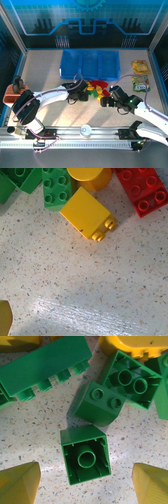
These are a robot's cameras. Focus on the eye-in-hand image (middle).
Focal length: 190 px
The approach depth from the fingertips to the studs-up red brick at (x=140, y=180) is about 4.3 in.
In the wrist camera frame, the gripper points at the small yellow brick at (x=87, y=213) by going up.
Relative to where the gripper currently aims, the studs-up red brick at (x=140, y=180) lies 1.4 in to the right and 1.8 in up.
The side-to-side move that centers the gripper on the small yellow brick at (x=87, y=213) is 0.5 in to the left.
